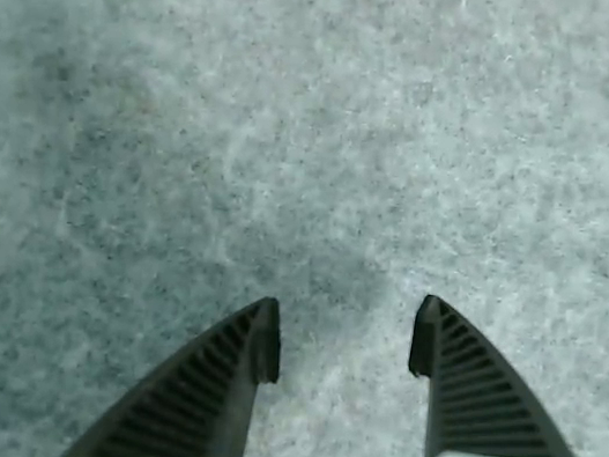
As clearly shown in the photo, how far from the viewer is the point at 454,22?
17.6cm

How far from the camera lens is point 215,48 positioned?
0.17 meters

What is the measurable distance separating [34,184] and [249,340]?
8.2cm

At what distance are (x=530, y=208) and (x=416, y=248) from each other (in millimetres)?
40

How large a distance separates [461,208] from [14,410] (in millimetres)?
132

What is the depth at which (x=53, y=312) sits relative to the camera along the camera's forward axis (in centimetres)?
13.9

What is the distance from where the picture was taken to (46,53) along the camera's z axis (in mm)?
159

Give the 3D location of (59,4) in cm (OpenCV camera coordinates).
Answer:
(-7.7, -7.0, 16.4)

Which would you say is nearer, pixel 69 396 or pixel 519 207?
pixel 69 396

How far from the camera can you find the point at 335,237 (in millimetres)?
151

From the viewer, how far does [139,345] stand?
0.450 feet

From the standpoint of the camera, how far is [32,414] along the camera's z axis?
0.431 ft

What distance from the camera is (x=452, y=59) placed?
0.17m

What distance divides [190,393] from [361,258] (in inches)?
2.72

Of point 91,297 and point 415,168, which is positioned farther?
point 415,168

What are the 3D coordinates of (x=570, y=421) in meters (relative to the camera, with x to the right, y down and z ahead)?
(0.074, 0.054, 0.146)

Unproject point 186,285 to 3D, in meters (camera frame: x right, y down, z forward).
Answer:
(-0.032, 0.015, 0.143)

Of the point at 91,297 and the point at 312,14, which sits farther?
the point at 312,14

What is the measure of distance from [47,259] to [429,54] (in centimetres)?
13.2

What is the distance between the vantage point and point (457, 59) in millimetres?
173

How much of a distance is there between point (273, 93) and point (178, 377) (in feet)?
0.32
